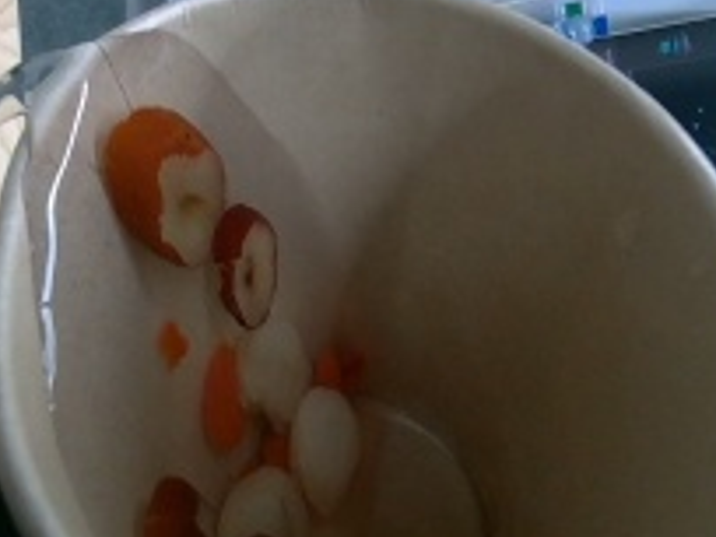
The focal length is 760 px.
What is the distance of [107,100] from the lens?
0.088 m

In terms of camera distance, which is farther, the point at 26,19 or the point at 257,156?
the point at 26,19

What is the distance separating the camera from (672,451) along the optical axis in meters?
0.086

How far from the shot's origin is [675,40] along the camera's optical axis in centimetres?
170.3

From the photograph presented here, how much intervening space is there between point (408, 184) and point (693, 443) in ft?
0.192

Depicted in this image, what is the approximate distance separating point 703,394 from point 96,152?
0.236 feet

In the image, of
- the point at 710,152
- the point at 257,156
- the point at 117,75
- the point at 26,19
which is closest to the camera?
the point at 117,75

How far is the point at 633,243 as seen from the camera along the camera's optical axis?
0.316 ft

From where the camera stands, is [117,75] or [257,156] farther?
[257,156]

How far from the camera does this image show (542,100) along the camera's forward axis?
0.334ft

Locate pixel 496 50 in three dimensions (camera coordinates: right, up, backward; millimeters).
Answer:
(18, 29, -102)

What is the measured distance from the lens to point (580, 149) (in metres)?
0.100

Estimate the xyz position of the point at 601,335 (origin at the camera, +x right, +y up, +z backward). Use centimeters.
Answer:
(3.0, -0.8, -10.0)

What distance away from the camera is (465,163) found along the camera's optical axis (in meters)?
0.118

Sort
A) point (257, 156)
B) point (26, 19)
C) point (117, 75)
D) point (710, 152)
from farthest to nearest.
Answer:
point (710, 152) > point (26, 19) > point (257, 156) > point (117, 75)

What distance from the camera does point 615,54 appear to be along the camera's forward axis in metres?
1.735

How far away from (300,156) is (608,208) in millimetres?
45

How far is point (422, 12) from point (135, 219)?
47mm

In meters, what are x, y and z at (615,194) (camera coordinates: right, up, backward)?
(0.031, 0.009, -0.098)

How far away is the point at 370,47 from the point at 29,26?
4.709 feet

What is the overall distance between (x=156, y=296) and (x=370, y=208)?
45 millimetres

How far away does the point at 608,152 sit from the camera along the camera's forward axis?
0.319 ft
